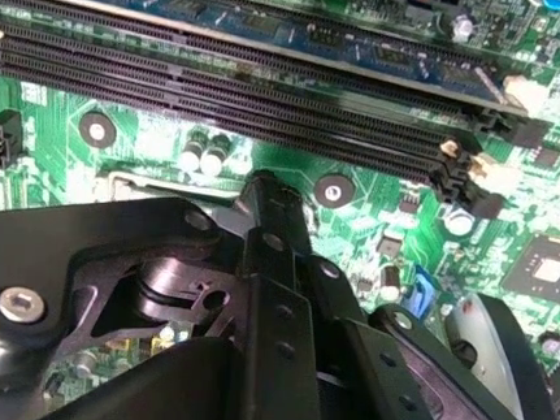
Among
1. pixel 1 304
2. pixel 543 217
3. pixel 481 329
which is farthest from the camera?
pixel 543 217

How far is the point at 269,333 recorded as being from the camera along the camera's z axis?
0.084 m

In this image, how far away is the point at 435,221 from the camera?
0.533 ft

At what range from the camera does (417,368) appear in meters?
0.109

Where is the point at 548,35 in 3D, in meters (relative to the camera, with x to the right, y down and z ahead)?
(0.065, -0.042, 0.133)

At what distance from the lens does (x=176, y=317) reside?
11.3cm

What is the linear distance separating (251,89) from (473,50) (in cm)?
5.7

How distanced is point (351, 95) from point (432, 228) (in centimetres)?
4.9

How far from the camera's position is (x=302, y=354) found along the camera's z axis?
83 millimetres

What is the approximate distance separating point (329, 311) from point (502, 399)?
46 mm

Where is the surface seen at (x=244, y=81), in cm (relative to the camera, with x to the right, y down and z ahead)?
(-1.0, -3.4, 14.0)

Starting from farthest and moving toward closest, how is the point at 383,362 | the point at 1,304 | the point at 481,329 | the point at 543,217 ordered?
the point at 543,217 > the point at 481,329 > the point at 383,362 > the point at 1,304

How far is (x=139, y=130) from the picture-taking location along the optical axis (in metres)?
0.157

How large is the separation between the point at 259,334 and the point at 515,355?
73mm

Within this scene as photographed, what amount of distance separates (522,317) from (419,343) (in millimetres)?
85

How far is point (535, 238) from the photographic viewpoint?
16.1cm

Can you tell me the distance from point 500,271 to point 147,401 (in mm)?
134

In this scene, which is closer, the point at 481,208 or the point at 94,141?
the point at 481,208

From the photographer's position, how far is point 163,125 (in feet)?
0.509

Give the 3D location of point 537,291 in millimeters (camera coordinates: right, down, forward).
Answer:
(82, 27, 171)

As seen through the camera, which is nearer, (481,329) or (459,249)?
(481,329)

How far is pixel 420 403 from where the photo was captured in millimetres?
86

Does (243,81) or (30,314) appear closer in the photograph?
(30,314)
